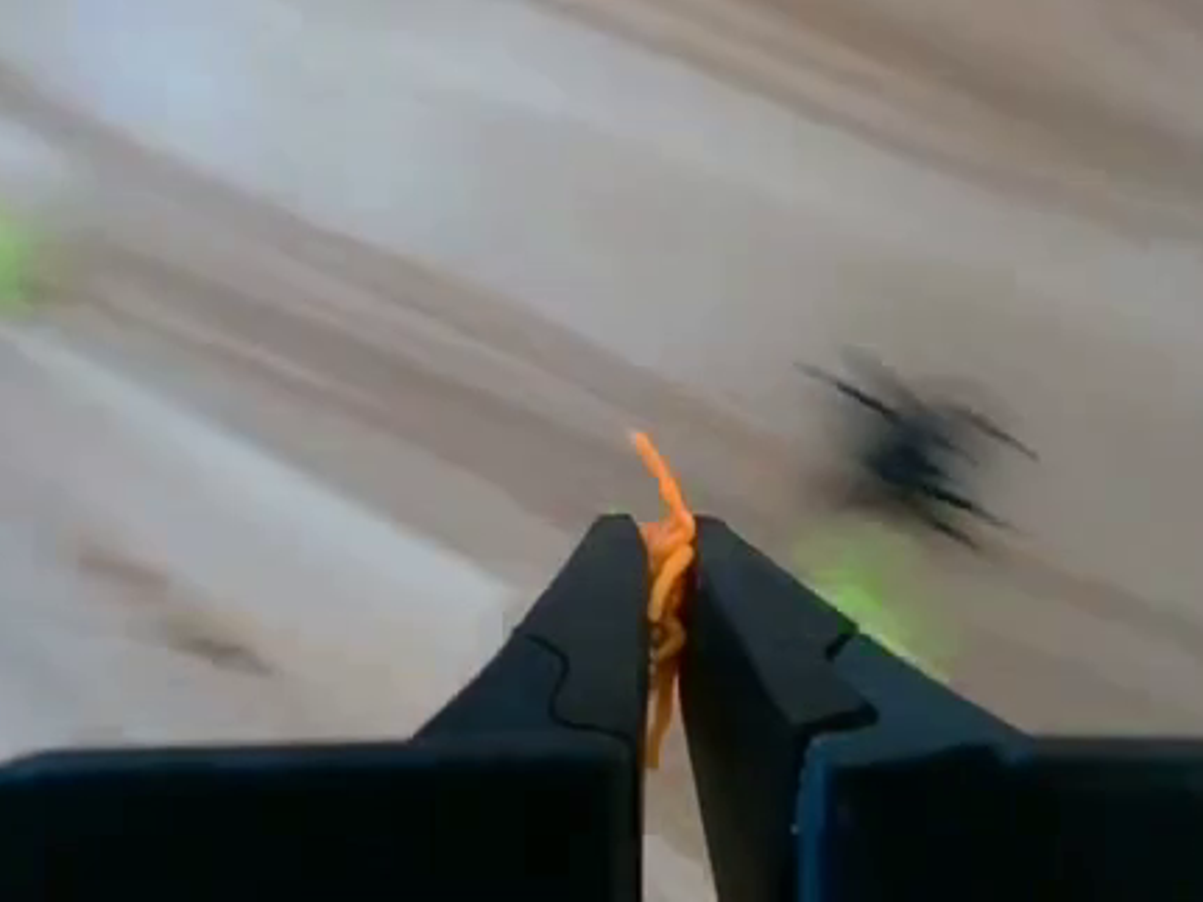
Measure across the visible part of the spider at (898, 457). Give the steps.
True size ≈ 1.9 cm
Opposite edges: (875, 507), (926, 401)
Size in the image = √((926 − 875)² + (507 − 401)²) = 118 px
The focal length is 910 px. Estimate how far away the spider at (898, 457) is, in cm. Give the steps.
Distance = focal length × true size ÷ size in the image = 910 × 1.9 ÷ 118 = 14.7 cm
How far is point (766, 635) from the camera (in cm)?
7.4
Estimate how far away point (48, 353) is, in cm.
21.9
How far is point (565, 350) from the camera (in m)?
0.168
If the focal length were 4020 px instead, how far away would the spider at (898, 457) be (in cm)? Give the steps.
Distance = focal length × true size ÷ size in the image = 4020 × 1.9 ÷ 118 = 64.7 cm
